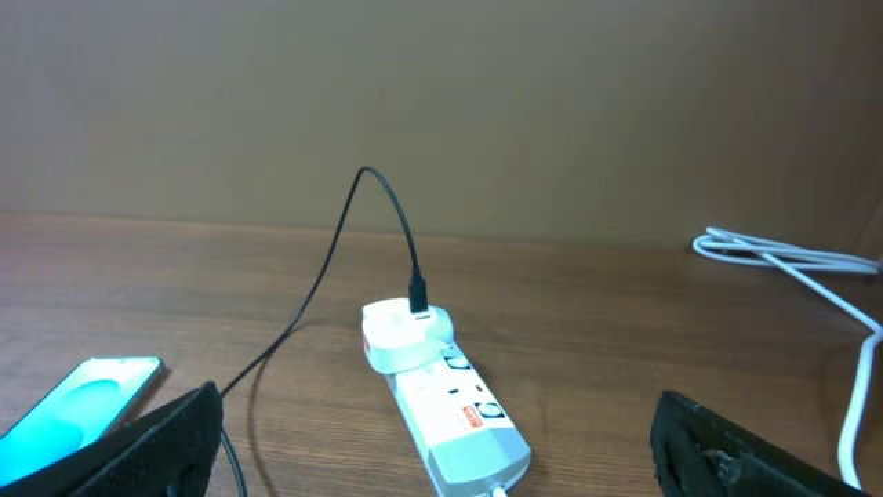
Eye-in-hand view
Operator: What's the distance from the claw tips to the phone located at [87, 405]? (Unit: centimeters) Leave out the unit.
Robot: 35.7
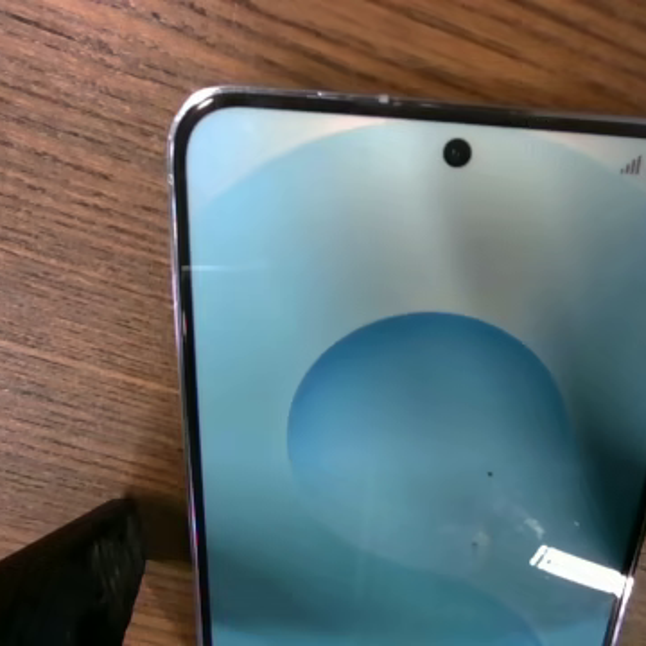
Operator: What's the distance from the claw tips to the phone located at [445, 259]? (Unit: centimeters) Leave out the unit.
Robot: 4.7
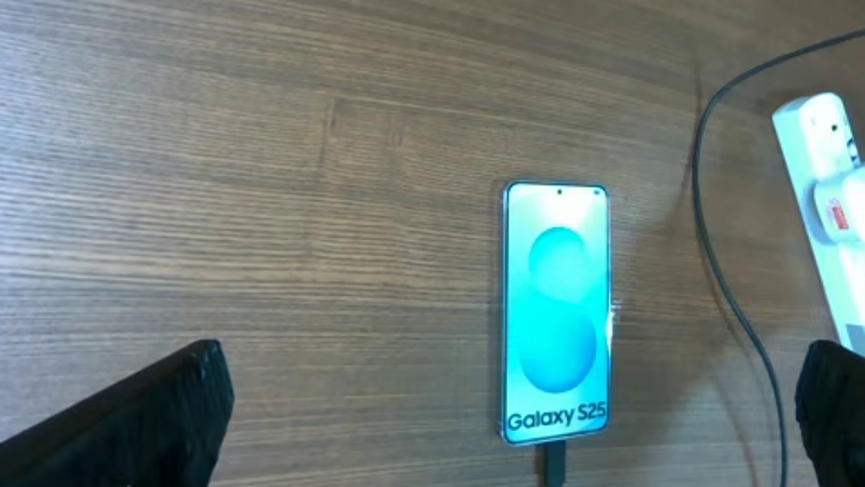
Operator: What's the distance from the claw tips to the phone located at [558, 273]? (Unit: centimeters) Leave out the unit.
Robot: 25.4
